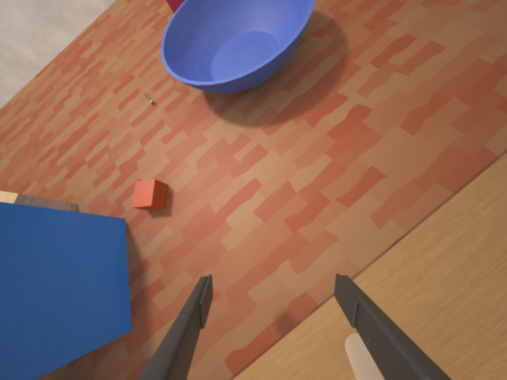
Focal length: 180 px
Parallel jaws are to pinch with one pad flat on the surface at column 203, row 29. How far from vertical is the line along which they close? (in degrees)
51 deg.
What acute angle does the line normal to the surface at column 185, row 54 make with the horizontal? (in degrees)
37 deg.
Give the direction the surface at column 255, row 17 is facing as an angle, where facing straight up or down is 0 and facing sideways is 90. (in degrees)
42 deg.
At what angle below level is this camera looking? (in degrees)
67 deg.
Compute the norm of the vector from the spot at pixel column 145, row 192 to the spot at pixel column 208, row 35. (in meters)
0.175 m.
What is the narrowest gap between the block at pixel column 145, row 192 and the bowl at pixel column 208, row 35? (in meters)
0.082 m.
